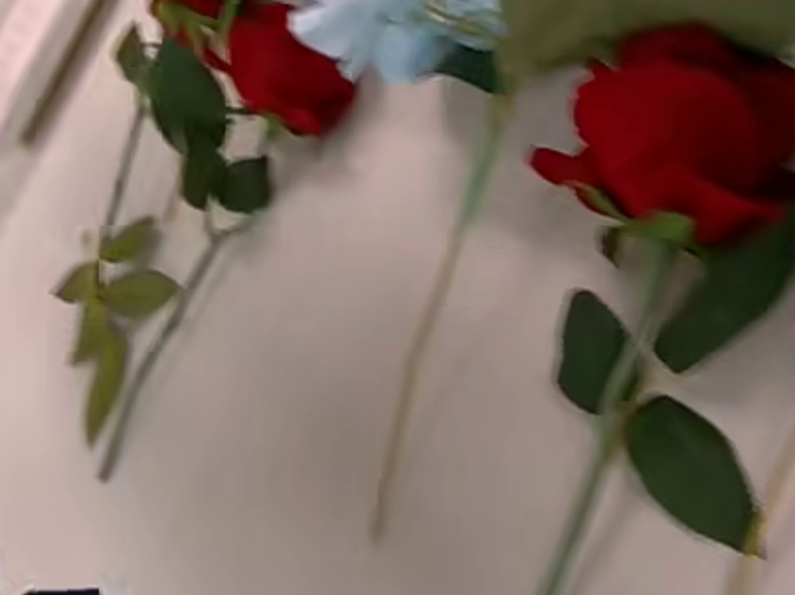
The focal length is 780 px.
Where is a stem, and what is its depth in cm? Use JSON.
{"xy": [610, 425], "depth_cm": 27.2}
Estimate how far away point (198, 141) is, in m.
0.428
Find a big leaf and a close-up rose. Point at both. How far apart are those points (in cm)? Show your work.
Big leaf: pixel (685, 465), depth ≈ 25.5 cm
Close-up rose: pixel (703, 127), depth ≈ 22.9 cm
Offset across the image ≈ 10.8 cm
Depth offset = 25.5 − 22.9 = 2.6 cm
Straight-line distance = √(offset across the image² + depth offset²) = √(10.8² + 2.6²) = 11.1 cm
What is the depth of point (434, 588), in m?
0.306
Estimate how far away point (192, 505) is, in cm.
41.3
